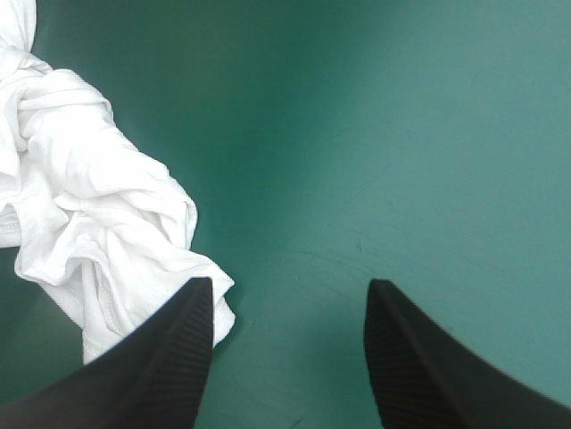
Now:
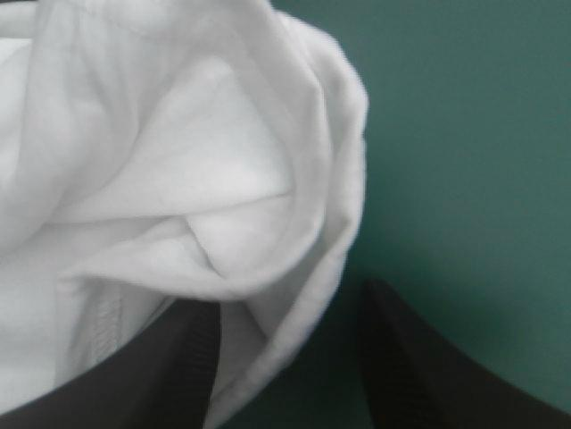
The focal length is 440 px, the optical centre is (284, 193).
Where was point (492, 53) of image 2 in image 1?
[548, 120]
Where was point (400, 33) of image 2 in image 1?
[511, 108]
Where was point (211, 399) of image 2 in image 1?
on the gripper
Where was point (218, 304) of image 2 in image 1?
on the gripper
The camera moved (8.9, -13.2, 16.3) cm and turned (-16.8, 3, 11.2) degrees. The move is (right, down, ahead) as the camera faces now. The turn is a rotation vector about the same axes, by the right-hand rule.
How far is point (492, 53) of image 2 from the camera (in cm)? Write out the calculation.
Same point in image 1: (548, 120)
Lens distortion: small
Without the rotation = (548, 120) rotated by (16.8, -3, -11.2) degrees = (512, -73)
Shift in y = -73 − 53 = -126 px
Pixels from centre = -73 − 193 = -266 px
Depth = (focal length × move down − pixels from centre × move ahead) / shift = (440 × (-13.2) − (-266) × 16.3) / (-126) = (-5808 − (-4335.8)) / (-126) = -1472.2 / (-126) = 11.7 cm
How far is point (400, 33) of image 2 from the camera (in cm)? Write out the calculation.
Same point in image 1: (511, 108)
Lens distortion: small
Without the rotation = (511, 108) rotated by (16.8, -3, -11.2) degrees = (472, -80)
Shift in y = -80 − 33 = -113 px
Pixels from centre = -80 − 193 = -273 px
Depth = (focal length × move down − pixels from centre × move ahead) / shift = (440 × (-13.2) − (-273) × 16.3) / (-113) = (-5808 − (-4449.9)) / (-113) = -1358.1 / (-113) = 12.0 cm
